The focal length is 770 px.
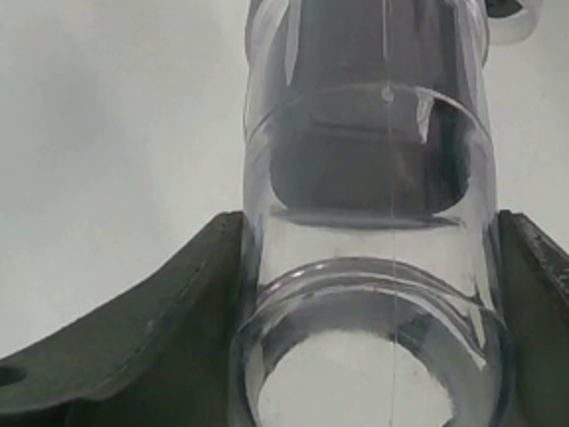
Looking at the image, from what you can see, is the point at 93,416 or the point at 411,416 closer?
the point at 93,416

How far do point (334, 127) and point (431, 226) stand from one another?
2.5 cm

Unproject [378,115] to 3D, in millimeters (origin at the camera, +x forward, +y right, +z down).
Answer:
(136, 17, -17)

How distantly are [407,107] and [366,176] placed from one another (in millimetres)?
17

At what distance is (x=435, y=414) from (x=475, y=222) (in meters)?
0.034

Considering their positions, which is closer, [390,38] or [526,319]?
[526,319]

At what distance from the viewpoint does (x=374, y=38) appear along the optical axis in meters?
0.145

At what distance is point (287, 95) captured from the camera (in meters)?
0.145

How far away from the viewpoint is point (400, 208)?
12.8cm

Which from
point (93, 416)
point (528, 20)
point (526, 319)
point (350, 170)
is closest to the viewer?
point (93, 416)

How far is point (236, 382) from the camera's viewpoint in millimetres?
121

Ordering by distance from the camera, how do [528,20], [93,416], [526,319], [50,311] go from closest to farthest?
[93,416] → [526,319] → [50,311] → [528,20]

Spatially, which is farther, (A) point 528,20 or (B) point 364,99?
(A) point 528,20

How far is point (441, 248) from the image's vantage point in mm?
126

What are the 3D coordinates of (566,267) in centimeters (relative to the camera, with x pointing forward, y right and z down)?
(10.9, 4.1, 0.8)

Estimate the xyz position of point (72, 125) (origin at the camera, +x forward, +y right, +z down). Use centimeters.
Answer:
(28.1, -7.3, -3.1)

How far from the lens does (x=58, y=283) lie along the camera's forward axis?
10.97 inches

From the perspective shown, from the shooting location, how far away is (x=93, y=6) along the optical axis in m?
0.285

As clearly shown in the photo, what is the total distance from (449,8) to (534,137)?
247mm

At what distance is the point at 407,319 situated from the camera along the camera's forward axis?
4.65 inches

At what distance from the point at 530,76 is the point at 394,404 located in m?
0.303

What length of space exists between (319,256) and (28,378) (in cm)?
5.4

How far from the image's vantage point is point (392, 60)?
0.142m
